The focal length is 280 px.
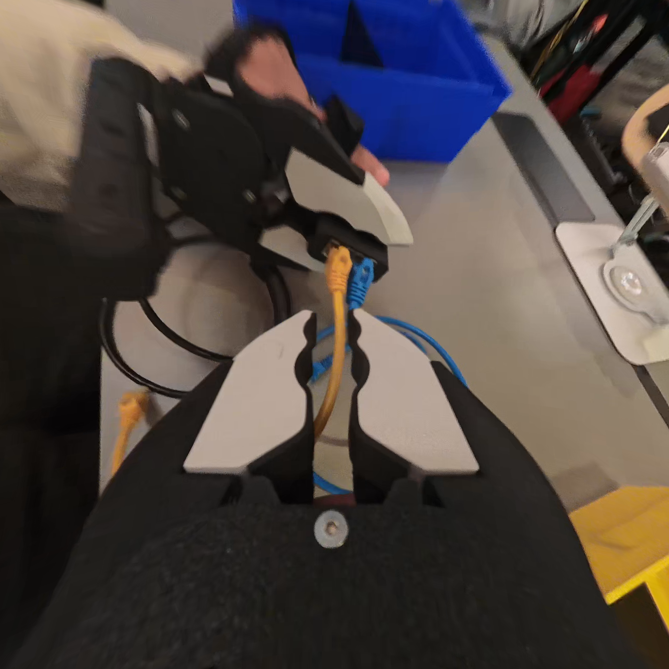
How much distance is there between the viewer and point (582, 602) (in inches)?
1.75

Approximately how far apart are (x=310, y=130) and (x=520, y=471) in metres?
0.15

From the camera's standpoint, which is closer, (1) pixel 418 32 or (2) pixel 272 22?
(2) pixel 272 22

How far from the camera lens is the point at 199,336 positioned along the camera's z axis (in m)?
0.24

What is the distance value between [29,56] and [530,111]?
0.74m

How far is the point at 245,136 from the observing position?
134 millimetres

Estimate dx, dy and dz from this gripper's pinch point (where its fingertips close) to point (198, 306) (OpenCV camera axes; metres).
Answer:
(-0.122, -0.015, 0.111)

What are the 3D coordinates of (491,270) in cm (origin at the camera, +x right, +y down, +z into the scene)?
(20.5, -8.4, 36.7)

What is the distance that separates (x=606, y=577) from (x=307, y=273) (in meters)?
0.31

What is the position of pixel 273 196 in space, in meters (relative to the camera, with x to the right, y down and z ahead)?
(-0.040, -0.089, 0.182)

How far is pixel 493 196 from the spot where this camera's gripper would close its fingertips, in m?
0.42

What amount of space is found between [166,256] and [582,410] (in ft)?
1.39

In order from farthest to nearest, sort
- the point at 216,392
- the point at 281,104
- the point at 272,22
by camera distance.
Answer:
the point at 272,22 > the point at 281,104 > the point at 216,392

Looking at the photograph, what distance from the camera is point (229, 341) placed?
0.819ft

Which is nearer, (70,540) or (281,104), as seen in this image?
(281,104)

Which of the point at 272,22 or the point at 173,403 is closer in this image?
the point at 173,403

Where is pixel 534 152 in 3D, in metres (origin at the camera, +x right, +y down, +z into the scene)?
(0.358, -0.326, 0.502)

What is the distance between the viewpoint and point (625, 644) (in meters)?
0.04

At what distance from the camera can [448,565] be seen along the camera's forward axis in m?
0.04

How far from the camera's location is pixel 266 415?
0.244 feet

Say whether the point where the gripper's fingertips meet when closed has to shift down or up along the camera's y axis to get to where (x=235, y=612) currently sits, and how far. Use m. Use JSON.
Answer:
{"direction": "down", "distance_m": 0.050}

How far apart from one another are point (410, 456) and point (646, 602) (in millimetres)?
262

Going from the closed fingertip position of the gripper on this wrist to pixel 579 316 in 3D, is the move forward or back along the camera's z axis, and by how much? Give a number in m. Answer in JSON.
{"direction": "forward", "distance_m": 0.233}

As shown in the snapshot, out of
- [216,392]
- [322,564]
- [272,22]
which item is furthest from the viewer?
[272,22]

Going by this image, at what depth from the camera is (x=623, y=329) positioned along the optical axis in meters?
0.38

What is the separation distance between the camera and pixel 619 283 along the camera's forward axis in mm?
406

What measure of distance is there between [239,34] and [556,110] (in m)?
2.82
